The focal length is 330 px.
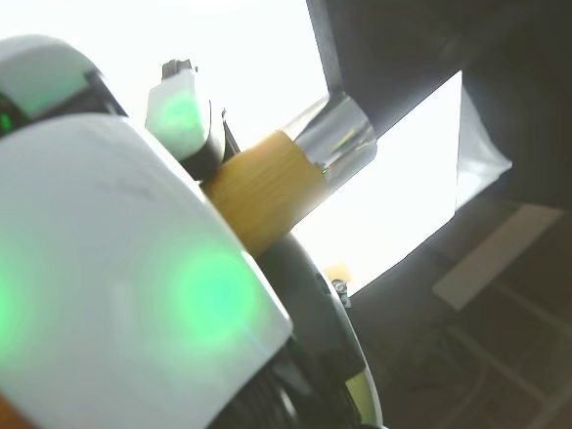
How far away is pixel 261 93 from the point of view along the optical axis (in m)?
0.355

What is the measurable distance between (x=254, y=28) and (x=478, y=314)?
2.143 meters

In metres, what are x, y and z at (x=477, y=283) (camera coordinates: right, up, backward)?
(1.192, -0.430, -1.934)

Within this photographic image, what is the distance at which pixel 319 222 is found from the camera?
0.515m

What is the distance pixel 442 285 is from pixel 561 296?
2.137 feet

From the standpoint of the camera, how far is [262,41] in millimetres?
333

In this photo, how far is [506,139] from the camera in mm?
625

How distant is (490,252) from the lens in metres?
1.964

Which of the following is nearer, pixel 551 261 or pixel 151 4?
pixel 151 4

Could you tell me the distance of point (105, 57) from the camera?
0.283 meters

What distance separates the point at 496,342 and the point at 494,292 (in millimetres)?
298

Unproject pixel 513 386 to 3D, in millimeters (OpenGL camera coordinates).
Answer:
(1291, -972, -1688)

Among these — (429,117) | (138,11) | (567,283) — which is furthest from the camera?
(567,283)

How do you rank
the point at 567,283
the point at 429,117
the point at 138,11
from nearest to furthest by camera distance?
the point at 138,11, the point at 429,117, the point at 567,283

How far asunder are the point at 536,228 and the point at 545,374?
2.819 ft

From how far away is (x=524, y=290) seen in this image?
183.9cm

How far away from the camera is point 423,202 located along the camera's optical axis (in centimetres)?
64.5

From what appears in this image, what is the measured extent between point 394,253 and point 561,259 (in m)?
1.825

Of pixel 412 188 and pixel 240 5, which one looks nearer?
pixel 240 5

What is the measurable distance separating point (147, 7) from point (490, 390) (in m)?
2.280

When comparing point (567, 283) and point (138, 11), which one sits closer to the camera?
point (138, 11)

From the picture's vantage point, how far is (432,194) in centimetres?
64.7

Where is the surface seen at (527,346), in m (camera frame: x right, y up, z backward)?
(1.396, -0.759, -1.737)
